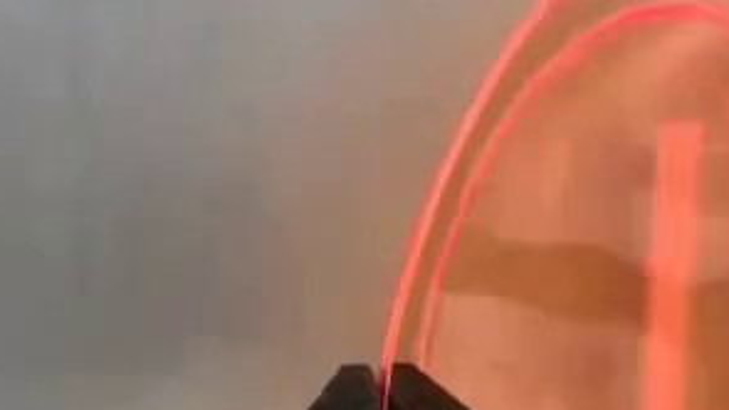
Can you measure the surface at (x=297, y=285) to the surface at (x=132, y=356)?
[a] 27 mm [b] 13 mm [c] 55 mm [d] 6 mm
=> [a] 27 mm
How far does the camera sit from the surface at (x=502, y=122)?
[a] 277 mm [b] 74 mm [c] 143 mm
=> [c] 143 mm
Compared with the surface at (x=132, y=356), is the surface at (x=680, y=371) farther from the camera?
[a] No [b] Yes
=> [b] Yes
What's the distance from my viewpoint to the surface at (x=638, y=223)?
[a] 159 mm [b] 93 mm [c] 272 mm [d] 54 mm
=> [a] 159 mm
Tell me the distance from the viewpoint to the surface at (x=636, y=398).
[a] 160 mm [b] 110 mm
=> [a] 160 mm
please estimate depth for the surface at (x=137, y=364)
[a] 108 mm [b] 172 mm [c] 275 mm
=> [a] 108 mm
